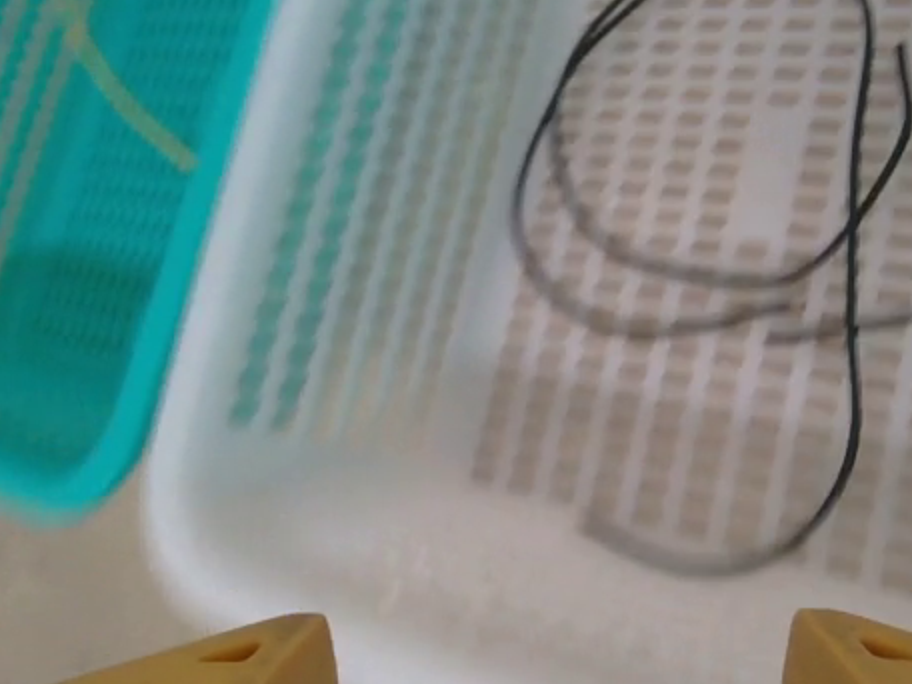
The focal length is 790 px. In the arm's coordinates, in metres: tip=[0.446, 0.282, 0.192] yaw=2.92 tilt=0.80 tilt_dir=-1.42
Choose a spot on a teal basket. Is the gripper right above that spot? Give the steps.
Teal basket: at (63, 229)
Where the gripper would land: (755, 603)
Gap right in the image ≈ -0.342 m
Gap up in the image ≈ 0.184 m
Image right, in the arm's axes = (cos(yaw), sin(yaw)) = (cos(2.92), sin(2.92)) = (-0.976, 0.220)
Image up, in the arm's axes = (-sin(yaw), cos(yaw)) = (-0.220, -0.976)
Move = gap right × image right + gap up × image up = -0.342 × (-0.976, 0.220) + 0.184 × (-0.220, -0.976) = (0.293, -0.255) m
Target = tip + move = (0.446, 0.282) + (0.293, -0.255) = (0.739, 0.027) m
Length of the move = √(0.293² + (-0.255)²) = 0.388 m
Lined up (within 0.02 m)? 0.388 ≥ 0.02, so no
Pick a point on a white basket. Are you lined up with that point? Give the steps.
White basket: at (391, 439)
Where the gripper would land: (755, 603)
Gap right in the image ≈ -0.117 m
Gap up in the image ≈ 0.055 m
Image right, in the arm's axes = (cos(yaw), sin(yaw)) = (cos(2.92), sin(2.92)) = (-0.976, 0.220)
Image up, in the arm's axes = (-sin(yaw), cos(yaw)) = (-0.220, -0.976)
Move = gap right × image right + gap up × image up = -0.117 × (-0.976, 0.220) + 0.055 × (-0.220, -0.976) = (0.102, -0.079) m
Target = tip + move = (0.446, 0.282) + (0.102, -0.079) = (0.548, 0.203) m
Length of the move = √(0.102² + (-0.079)²) = 0.129 m
Lined up (within 0.02 m)? 0.129 ≥ 0.02, so no
